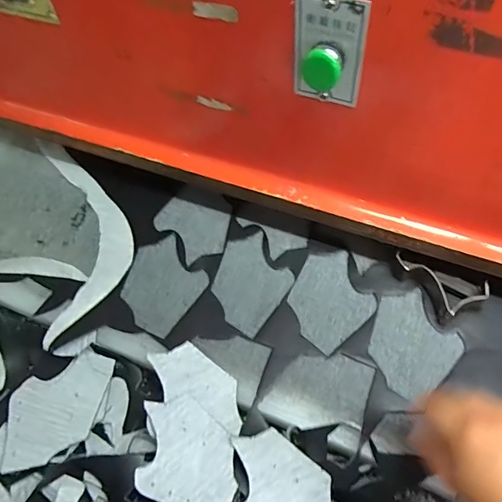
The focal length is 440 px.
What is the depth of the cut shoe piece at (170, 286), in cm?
55.4
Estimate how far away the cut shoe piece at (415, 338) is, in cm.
50.7
